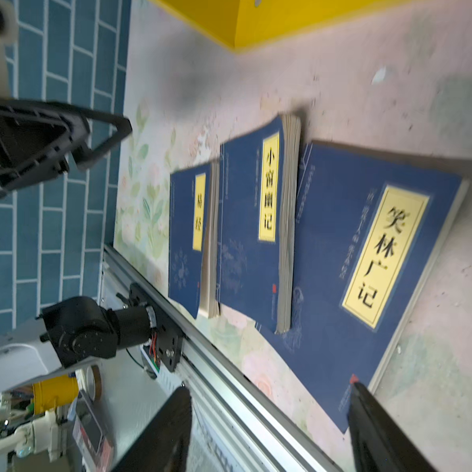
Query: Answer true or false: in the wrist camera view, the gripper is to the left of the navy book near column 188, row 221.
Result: False.
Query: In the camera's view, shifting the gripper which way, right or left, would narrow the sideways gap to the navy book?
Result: Left.
